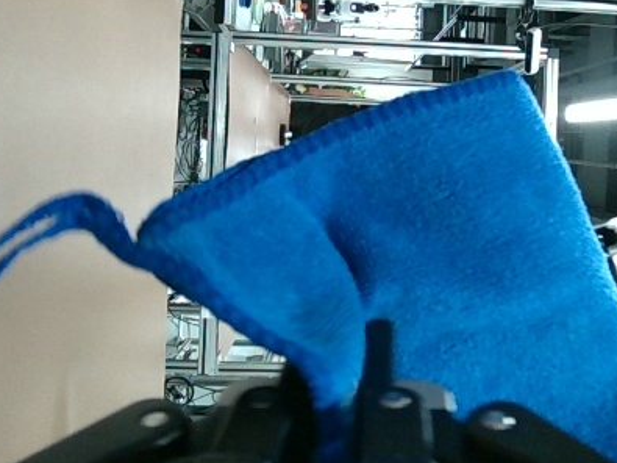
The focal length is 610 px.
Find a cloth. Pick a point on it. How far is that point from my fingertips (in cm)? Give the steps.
Where the fingertips would meet: at (344, 378), depth ≈ 16.4 cm
Cloth: at (428, 213), depth ≈ 15.4 cm
Ahead = object depth − fingertip depth = 15.4 − 16.4 = -1.0 cm
Right of the fingertips ≈ 2.2 cm
Down from the fingertips ≈ -4.6 cm
Distance = √(ahead² + right² + down²) = √((-1.0)² + 2.2² + (-4.6)²) = 5.2 cm
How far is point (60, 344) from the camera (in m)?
0.889
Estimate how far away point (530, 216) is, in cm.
16.1
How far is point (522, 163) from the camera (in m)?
0.163
